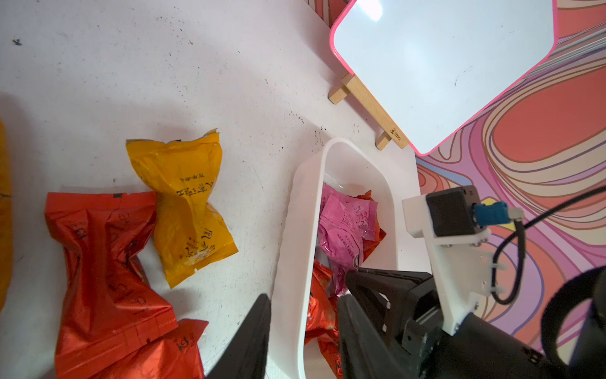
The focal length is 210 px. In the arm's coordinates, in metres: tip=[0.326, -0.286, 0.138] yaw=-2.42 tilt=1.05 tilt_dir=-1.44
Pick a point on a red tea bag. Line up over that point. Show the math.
Red tea bag: at (114, 316)
Where the gripper would land: (202, 287)
Error right in the picture: about -0.056 m
Error up in the picture: about -0.009 m
Picture right, in the arm's axes = (cos(yaw), sin(yaw)) = (cos(-2.42), sin(-2.42)) = (-0.751, -0.661)
Picture up, in the arm's axes = (-sin(yaw), cos(yaw)) = (0.661, -0.751)
Move = error right * picture right + error up * picture up = -0.056 * (-0.751, -0.661) + (-0.009) * (0.661, -0.751) = (0.036, 0.044) m
New position = tip + move = (0.326, -0.286) + (0.036, 0.044) = (0.362, -0.242) m
Length of the move = sqrt(0.036^2 + 0.044^2) = 0.057 m
Lined up to begin with (within 0.02 m)? 0.057 >= 0.02, so no
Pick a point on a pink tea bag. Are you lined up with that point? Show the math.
Pink tea bag: at (339, 236)
Where the gripper would land: (202, 287)
Error right in the picture: about 0.129 m
Error up in the picture: about 0.046 m
Picture right, in the arm's axes = (cos(yaw), sin(yaw)) = (cos(-2.42), sin(-2.42)) = (-0.751, -0.661)
Picture up, in the arm's axes = (-sin(yaw), cos(yaw)) = (0.661, -0.751)
Move = error right * picture right + error up * picture up = 0.129 * (-0.751, -0.661) + 0.046 * (0.661, -0.751) = (-0.066, -0.120) m
New position = tip + move = (0.326, -0.286) + (-0.066, -0.120) = (0.260, -0.406) m
Length of the move = sqrt((-0.066)^2 + (-0.120)^2) = 0.137 m
Lined up (within 0.02 m)? 0.137 >= 0.02, so no
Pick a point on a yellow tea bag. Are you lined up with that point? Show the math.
Yellow tea bag: at (177, 167)
Where the gripper would land: (202, 287)
Error right in the picture: about -0.045 m
Error up in the picture: about 0.072 m
Picture right, in the arm's axes = (cos(yaw), sin(yaw)) = (cos(-2.42), sin(-2.42)) = (-0.751, -0.661)
Picture up, in the arm's axes = (-sin(yaw), cos(yaw)) = (0.661, -0.751)
Move = error right * picture right + error up * picture up = -0.045 * (-0.751, -0.661) + 0.072 * (0.661, -0.751) = (0.081, -0.024) m
New position = tip + move = (0.326, -0.286) + (0.081, -0.024) = (0.407, -0.310) m
Length of the move = sqrt(0.081^2 + (-0.024)^2) = 0.084 m
Lined up (within 0.02 m)? 0.084 >= 0.02, so no
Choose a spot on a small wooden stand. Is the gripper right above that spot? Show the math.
Small wooden stand: at (352, 86)
Where the gripper would land: (202, 287)
Error right in the picture: about 0.163 m
Error up in the picture: about 0.262 m
Picture right, in the arm's axes = (cos(yaw), sin(yaw)) = (cos(-2.42), sin(-2.42)) = (-0.751, -0.661)
Picture up, in the arm's axes = (-sin(yaw), cos(yaw)) = (0.661, -0.751)
Move = error right * picture right + error up * picture up = 0.163 * (-0.751, -0.661) + 0.262 * (0.661, -0.751) = (0.051, -0.305) m
New position = tip + move = (0.326, -0.286) + (0.051, -0.305) = (0.377, -0.591) m
Length of the move = sqrt(0.051^2 + (-0.305)^2) = 0.309 m
Lined up (within 0.02 m)? 0.309 >= 0.02, so no
